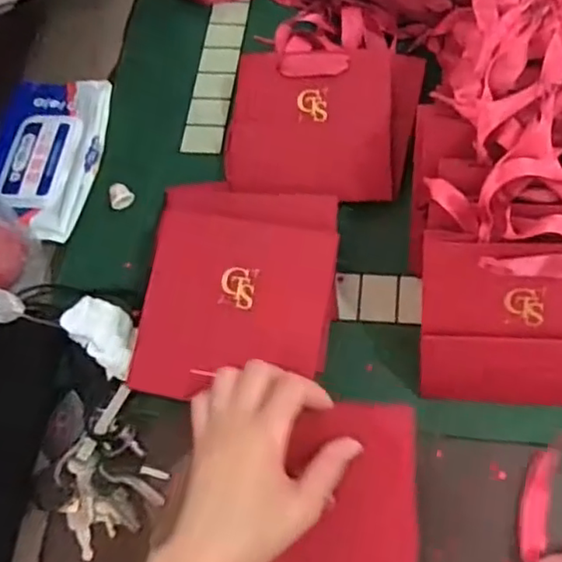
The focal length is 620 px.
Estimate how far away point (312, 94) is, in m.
0.541
